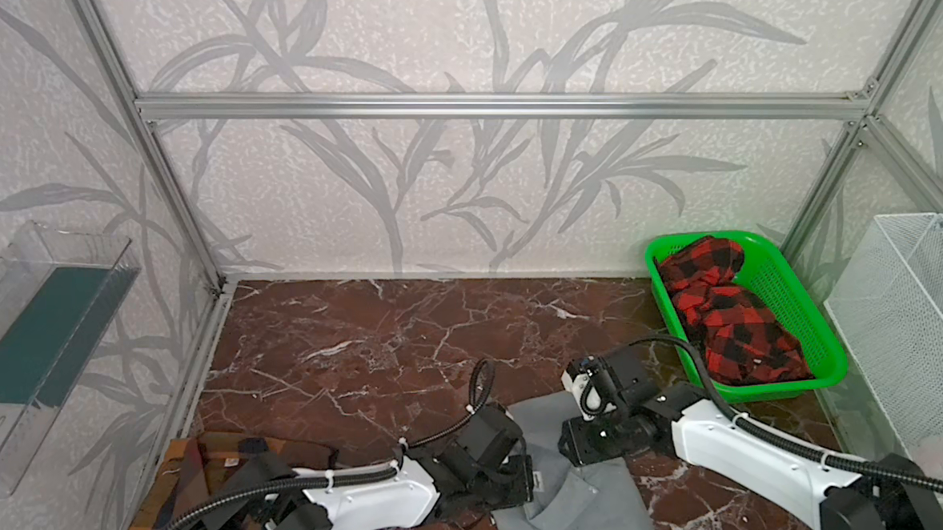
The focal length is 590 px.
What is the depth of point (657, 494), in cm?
94.5
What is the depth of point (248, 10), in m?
0.873
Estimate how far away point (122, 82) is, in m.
0.916
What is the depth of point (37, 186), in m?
0.788
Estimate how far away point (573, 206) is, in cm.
116.8
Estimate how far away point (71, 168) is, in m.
0.852
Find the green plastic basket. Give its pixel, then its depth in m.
(768, 274), 1.177 m
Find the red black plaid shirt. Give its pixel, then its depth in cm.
(737, 339), 106.2 cm
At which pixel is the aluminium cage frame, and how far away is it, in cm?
(152, 108), 96.2 cm
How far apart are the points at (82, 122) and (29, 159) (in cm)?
13.3
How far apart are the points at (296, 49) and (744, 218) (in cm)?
89.7
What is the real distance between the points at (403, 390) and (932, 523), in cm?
77.7
